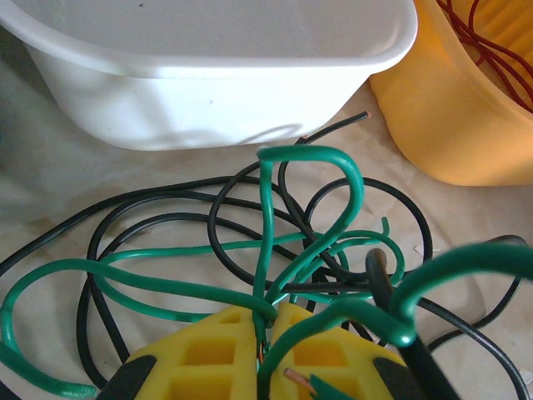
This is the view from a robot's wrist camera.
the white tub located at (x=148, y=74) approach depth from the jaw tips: 3 cm
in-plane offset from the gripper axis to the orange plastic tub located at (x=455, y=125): right 9 cm; up 4 cm
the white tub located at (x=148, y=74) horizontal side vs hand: left
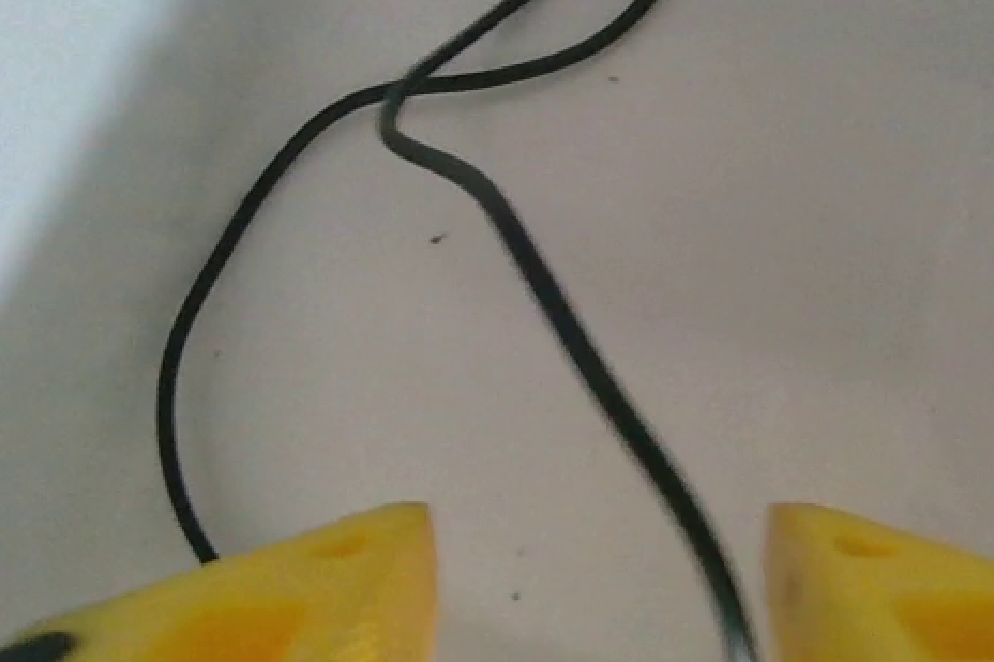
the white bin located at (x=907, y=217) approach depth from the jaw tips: 7 cm
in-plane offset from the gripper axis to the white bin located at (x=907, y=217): right 6 cm; up 1 cm
